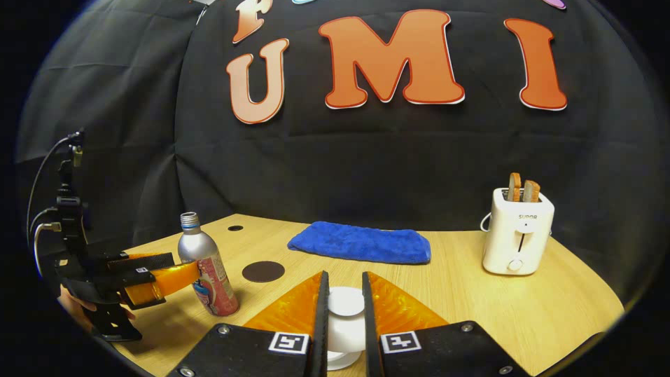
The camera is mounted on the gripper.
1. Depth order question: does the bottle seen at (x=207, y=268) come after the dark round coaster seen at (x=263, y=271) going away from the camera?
No
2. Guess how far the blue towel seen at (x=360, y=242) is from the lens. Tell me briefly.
57.4 centimeters or so.
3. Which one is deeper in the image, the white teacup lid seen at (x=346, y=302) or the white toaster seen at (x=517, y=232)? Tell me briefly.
The white toaster.
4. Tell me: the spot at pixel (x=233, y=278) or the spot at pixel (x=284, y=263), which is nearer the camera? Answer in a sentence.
I'd say the spot at pixel (x=233, y=278).
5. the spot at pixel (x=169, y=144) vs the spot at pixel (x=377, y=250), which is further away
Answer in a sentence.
The spot at pixel (x=169, y=144) is more distant.
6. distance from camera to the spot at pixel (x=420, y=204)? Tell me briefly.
Somewhere near 60.2 centimeters.
